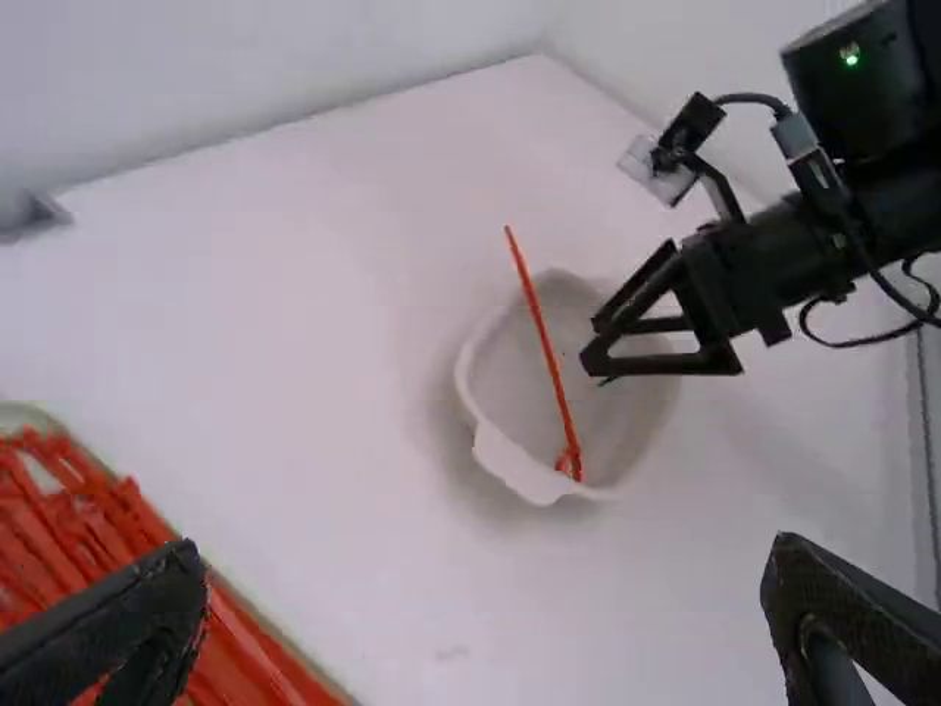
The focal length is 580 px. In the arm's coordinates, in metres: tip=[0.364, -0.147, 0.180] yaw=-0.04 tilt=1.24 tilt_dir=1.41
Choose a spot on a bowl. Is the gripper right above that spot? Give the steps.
Bowl: at (485, 428)
Where the gripper would land: below the picture
Gap right in the picture ≈ 0.060 m
Gap up in the picture ≈ 0.163 m
Picture right, in the arm's axes = (cos(yaw), sin(yaw)) = (cos(-0.04), sin(-0.04)) = (0.999, -0.040)
Picture up, in the arm's axes = (-sin(yaw), cos(yaw)) = (0.040, 0.999)
Move = gap right * picture right + gap up * picture up = 0.060 * (0.999, -0.040) + 0.163 * (0.040, 0.999) = (0.066, 0.160) m
Goal = tip + move = (0.364, -0.147) + (0.066, 0.160) = (0.430, 0.013) m
Length of the move = sqrt(0.066^2 + 0.160^2) = 0.173 m
Lined up (within 0.02 m)? 0.173 >= 0.02, so no
